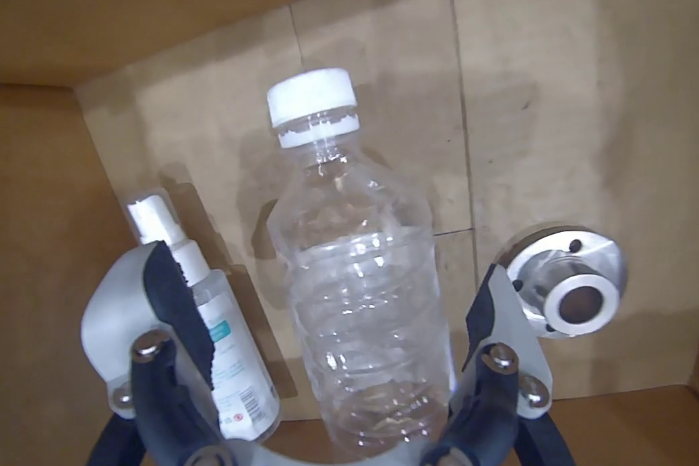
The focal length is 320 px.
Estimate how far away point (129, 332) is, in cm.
8.6
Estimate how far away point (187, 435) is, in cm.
6.6
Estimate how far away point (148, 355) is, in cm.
7.9
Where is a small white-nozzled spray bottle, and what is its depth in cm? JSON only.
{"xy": [229, 355], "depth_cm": 20.4}
